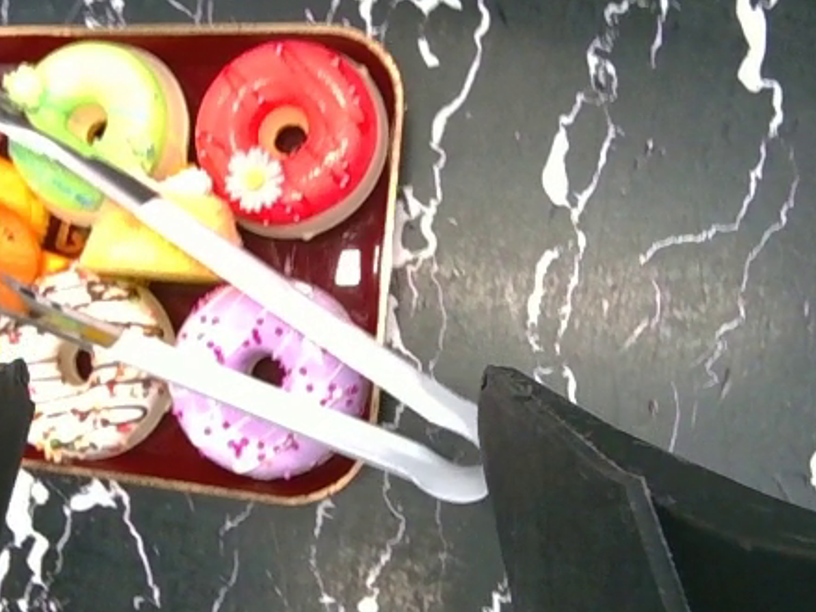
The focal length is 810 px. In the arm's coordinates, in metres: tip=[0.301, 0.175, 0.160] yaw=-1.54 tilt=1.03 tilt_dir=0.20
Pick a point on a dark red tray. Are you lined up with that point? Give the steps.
Dark red tray: pixel (164, 464)
Where the gripper would land if it went straight down: (366, 388)
Gap right in the picture ≈ -0.078 m
Gap up in the picture ≈ -0.027 m
Picture right, in the arm's axes = (cos(yaw), sin(yaw)) = (cos(-1.54), sin(-1.54)) = (0.031, -1.000)
Picture up, in the arm's axes = (-sin(yaw), cos(yaw)) = (1.000, 0.031)
Move = gap right · picture right + gap up · picture up = -0.078 · (0.031, -1.000) + (-0.027) · (1.000, 0.031) = (-0.029, 0.077) m
Goal = tip + move = (0.301, 0.175) + (-0.029, 0.077) = (0.272, 0.252) m
Length of the move = √((-0.029)² + 0.077²) = 0.082 m
Lined up (within 0.02 m)? 0.082 ≥ 0.02, so no
